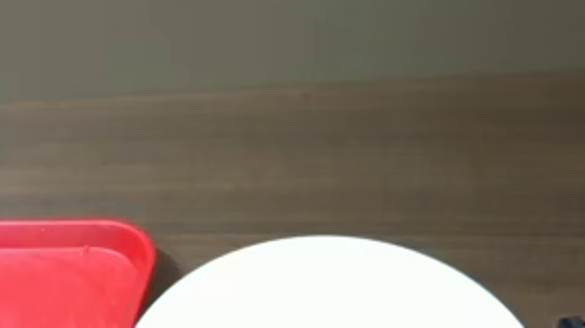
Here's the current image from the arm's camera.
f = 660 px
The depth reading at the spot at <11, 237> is 425 millimeters.
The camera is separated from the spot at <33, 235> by 424 millimeters.
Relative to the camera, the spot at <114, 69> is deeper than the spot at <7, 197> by 146 millimeters.
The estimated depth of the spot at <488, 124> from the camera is 540 millimeters.
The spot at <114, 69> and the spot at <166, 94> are 58 millimeters apart.
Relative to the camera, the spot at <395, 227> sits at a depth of 428 millimeters.
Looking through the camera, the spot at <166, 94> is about 631 millimeters away.
